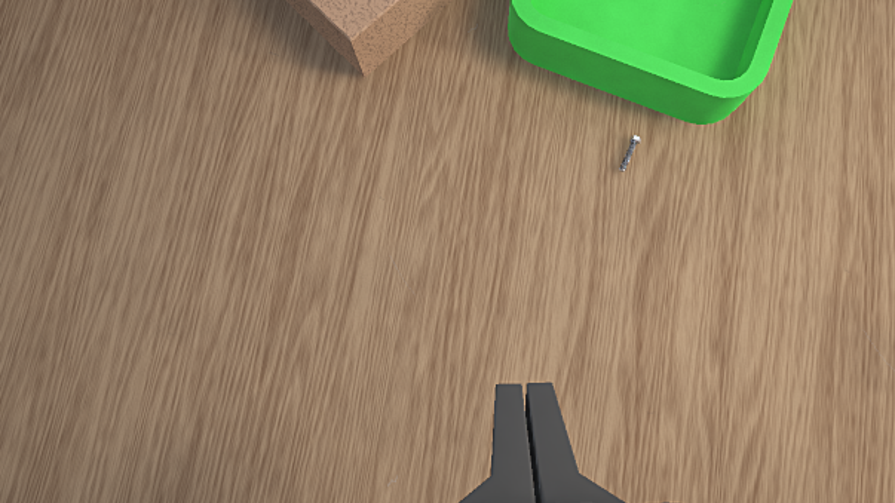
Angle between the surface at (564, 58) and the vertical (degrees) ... 0 deg
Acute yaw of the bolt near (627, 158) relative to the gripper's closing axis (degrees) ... 63 deg
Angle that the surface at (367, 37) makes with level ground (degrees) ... 89 deg
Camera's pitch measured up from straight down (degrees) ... 12 deg
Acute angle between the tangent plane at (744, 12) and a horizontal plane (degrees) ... 0 deg
